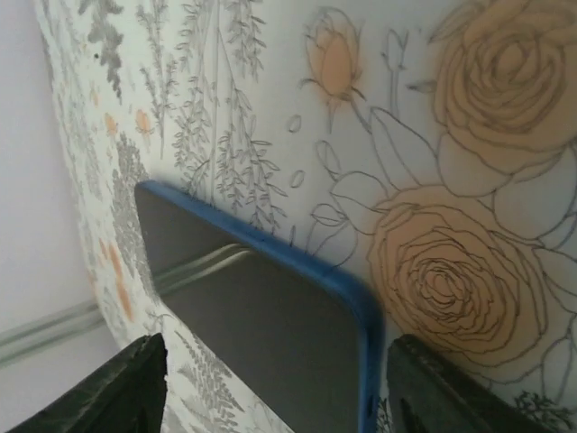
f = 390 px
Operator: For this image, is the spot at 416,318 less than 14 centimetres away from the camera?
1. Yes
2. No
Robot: 1
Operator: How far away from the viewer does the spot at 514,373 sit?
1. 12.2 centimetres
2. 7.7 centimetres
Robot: 2
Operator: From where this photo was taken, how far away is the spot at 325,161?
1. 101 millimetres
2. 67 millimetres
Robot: 1
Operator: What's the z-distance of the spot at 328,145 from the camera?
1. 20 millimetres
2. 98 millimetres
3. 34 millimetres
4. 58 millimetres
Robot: 2
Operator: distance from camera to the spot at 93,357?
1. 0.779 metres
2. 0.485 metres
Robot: 2
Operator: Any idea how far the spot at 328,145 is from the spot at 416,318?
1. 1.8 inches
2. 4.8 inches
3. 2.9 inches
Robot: 1
